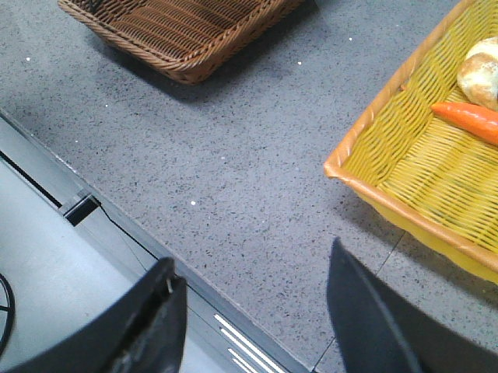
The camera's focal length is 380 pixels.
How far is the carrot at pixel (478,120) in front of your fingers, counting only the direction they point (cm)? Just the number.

28.4

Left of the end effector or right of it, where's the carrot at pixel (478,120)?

right

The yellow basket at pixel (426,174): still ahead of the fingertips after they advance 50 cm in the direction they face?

no

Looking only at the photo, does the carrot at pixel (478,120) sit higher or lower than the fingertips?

higher

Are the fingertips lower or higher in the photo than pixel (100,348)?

higher

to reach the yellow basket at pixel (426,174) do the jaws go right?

yes

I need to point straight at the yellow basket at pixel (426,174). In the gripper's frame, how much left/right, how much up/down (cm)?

16.8 to the right, 5.7 down

